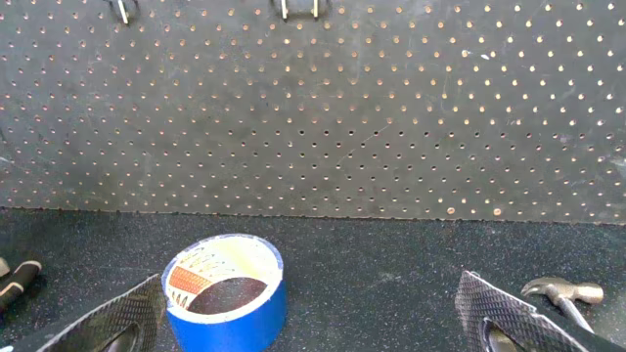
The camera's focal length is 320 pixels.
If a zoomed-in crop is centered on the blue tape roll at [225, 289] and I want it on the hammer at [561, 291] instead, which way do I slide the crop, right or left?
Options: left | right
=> right
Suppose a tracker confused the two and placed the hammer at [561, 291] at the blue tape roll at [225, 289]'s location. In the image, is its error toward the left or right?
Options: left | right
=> left
